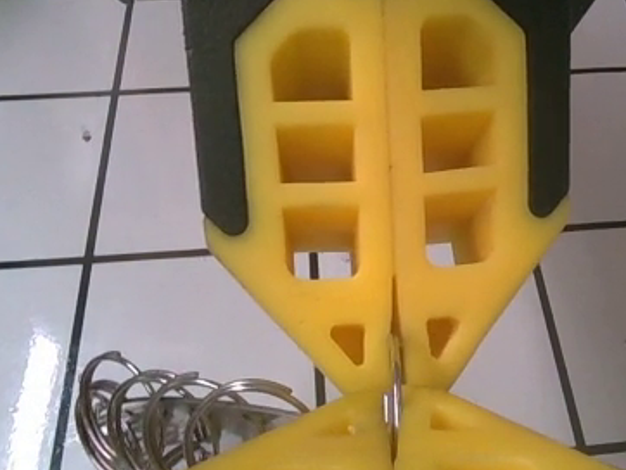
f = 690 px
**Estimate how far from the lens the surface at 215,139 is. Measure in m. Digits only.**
0.093

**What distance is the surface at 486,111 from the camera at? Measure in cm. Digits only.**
9.2

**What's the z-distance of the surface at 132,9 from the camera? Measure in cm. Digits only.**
39.7

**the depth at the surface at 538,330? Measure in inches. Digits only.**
11.3

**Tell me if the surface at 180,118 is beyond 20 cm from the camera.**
yes

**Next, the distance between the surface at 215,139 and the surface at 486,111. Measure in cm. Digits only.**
3.7

